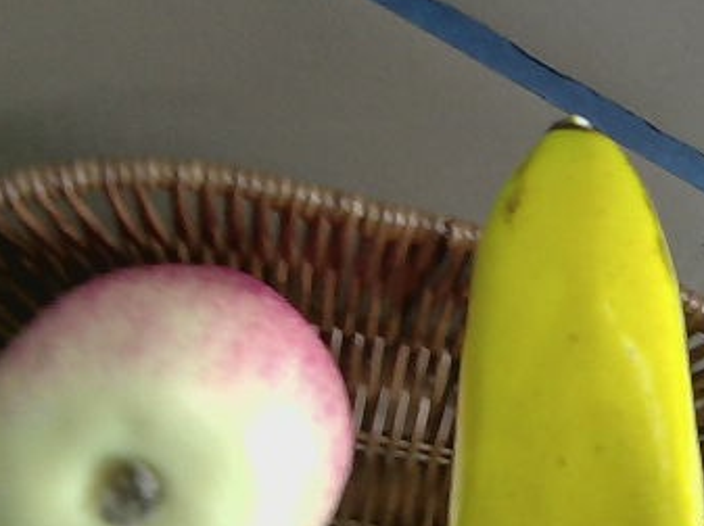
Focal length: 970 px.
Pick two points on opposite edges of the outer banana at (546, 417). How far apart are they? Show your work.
Real size ≈ 3.3 cm
Edge pixels: (458, 417), (692, 417)
Size in pixels = 692 - 458 = 234 px
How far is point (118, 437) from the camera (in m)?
0.193
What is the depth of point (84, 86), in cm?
26.1
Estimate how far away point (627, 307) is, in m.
0.136
